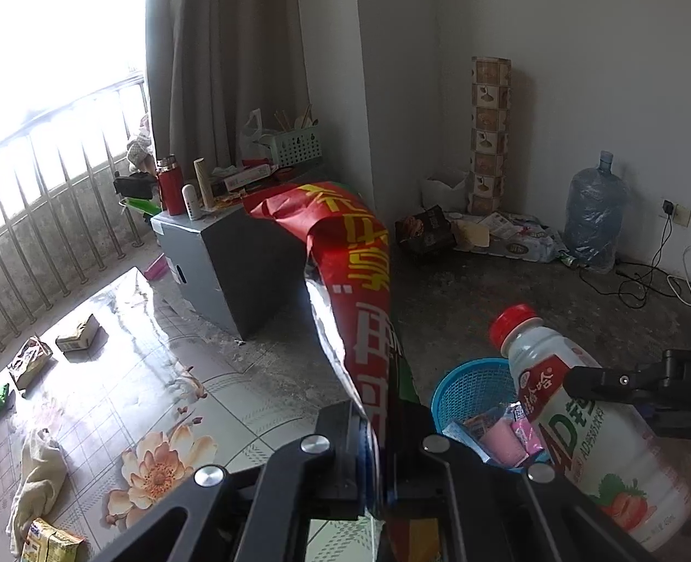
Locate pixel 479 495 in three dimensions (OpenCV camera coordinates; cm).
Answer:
(2.7, 4.3, 5.4)

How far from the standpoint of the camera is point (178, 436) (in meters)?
0.257

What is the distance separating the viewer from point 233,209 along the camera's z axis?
0.892m

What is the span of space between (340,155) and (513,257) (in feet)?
2.565

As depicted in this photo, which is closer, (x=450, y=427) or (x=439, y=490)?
(x=439, y=490)

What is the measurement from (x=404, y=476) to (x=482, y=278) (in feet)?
3.879

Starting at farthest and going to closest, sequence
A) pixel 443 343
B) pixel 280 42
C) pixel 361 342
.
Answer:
1. pixel 280 42
2. pixel 443 343
3. pixel 361 342

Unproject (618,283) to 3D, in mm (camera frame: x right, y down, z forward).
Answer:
(1082, -8, 1024)

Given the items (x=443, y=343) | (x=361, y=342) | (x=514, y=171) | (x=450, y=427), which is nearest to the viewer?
(x=361, y=342)

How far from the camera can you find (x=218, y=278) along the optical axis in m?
0.895

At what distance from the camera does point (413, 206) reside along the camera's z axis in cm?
148.1

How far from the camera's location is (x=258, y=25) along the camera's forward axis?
3.105ft

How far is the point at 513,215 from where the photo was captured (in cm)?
140.1

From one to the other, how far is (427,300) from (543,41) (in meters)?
1.202

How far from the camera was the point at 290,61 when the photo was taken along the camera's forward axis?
108.5cm

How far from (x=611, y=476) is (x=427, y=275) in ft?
3.660

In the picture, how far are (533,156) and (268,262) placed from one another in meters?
1.195

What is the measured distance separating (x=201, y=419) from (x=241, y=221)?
725 mm

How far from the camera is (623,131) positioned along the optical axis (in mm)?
933

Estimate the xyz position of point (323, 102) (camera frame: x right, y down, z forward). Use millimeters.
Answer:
(-90, -668, 1141)

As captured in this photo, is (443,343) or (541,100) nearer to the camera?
(443,343)

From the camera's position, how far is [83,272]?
1.579m

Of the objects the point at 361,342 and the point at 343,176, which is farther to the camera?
the point at 343,176
